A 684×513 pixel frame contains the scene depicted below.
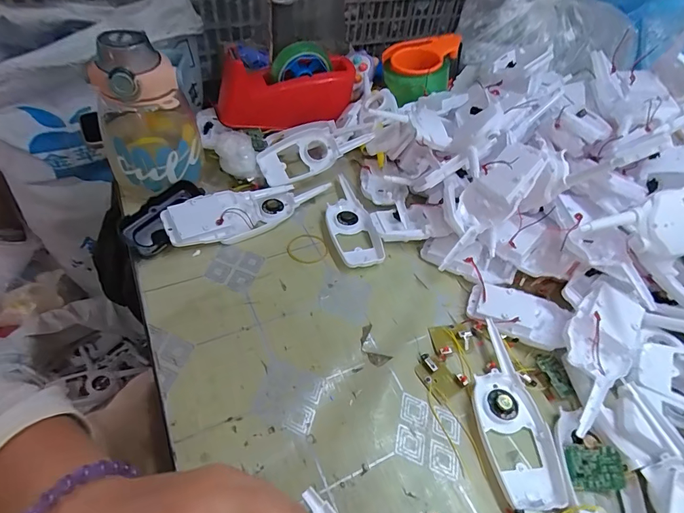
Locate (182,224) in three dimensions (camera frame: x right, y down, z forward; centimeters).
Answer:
(-17.9, -3.6, 44.2)

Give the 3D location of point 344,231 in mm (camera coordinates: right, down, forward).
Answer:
(4, -32, 502)

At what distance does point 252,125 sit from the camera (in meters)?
0.615

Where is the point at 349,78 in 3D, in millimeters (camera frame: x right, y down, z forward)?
(11, -272, 599)

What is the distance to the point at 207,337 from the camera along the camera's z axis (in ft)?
1.269

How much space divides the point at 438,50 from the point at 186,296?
52.9 cm

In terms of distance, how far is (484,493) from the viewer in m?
0.322

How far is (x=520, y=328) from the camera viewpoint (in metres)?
0.406

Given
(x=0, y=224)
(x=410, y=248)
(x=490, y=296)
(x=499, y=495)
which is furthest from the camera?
(x=0, y=224)

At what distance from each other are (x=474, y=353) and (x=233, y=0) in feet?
3.128

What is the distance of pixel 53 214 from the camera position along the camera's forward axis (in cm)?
72.3

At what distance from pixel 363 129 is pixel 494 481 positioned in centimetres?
45.0

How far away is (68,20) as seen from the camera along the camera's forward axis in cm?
67.6

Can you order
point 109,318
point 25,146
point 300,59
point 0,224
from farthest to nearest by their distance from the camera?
point 0,224
point 109,318
point 25,146
point 300,59

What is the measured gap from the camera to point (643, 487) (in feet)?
1.049

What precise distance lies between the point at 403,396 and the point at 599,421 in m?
0.171

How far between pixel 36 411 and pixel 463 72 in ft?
2.274

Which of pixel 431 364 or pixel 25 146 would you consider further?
pixel 25 146

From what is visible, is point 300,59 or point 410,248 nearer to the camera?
point 410,248

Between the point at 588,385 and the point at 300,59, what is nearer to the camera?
the point at 588,385

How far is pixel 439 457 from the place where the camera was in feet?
1.099

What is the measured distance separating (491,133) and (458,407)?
0.990 ft

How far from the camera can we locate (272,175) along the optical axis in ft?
1.733
